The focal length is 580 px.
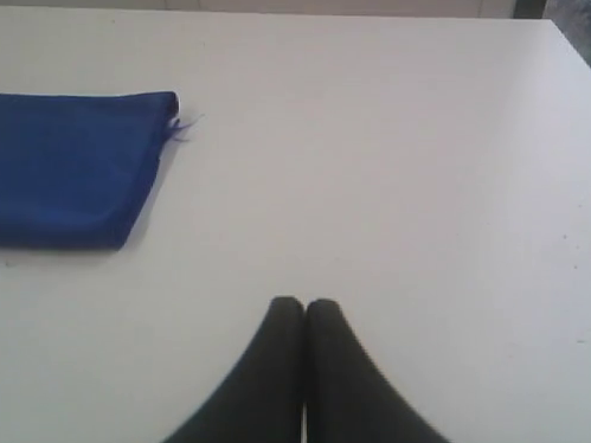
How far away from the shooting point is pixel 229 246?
378 millimetres

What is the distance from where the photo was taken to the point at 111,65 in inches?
23.21

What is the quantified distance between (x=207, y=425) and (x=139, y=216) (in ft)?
1.13

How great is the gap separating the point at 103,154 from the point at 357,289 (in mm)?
221

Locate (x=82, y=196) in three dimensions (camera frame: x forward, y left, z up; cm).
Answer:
(39.8, 14.4, 1.7)

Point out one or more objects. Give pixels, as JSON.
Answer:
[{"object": "loose thread", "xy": [180, 126]}]

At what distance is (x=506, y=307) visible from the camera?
337mm

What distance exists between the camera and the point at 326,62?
1.948 ft

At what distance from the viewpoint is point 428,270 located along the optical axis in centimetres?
36.0

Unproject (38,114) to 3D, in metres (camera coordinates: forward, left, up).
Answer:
(0.487, 0.213, 0.089)

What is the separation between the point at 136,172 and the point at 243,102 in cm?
14.6

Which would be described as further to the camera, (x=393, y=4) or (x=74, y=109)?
(x=393, y=4)

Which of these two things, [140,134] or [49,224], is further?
[140,134]

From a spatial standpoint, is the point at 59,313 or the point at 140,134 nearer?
the point at 59,313

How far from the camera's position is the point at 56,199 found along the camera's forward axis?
396mm

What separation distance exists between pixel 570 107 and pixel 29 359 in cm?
46.7

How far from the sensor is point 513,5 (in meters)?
0.82

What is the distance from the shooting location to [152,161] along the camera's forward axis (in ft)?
1.44
